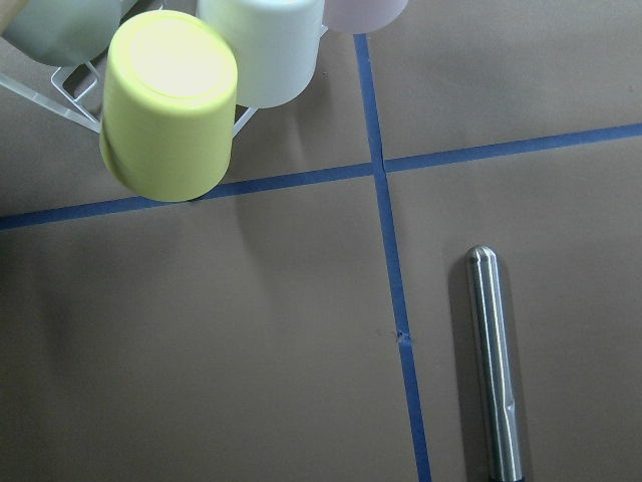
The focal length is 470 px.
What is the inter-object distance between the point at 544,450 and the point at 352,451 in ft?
0.487

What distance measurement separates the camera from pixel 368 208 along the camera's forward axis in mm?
361

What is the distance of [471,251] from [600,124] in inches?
5.66

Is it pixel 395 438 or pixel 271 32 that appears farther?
pixel 395 438

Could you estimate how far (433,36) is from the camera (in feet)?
1.185

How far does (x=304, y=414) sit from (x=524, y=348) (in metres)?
0.177

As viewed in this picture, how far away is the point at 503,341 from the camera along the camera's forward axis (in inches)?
13.57

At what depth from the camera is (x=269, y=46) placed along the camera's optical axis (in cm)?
23.0

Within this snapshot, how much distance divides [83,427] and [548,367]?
1.187 feet

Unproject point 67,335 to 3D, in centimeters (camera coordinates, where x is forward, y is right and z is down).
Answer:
(35.9, -19.6, 7.1)

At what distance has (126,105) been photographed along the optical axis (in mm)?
208

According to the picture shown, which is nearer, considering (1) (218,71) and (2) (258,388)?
(1) (218,71)

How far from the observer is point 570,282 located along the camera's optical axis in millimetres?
361

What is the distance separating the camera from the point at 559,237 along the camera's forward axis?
361mm

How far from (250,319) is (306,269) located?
58mm

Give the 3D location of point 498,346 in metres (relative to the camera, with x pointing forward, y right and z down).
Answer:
(0.344, 0.130, 0.076)

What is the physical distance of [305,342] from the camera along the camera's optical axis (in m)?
0.360

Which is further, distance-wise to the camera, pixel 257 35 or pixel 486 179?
pixel 486 179

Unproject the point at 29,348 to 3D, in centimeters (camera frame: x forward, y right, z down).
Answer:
(35.9, -22.5, 8.1)

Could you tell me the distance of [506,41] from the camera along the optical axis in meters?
0.361

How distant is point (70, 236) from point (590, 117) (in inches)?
16.24
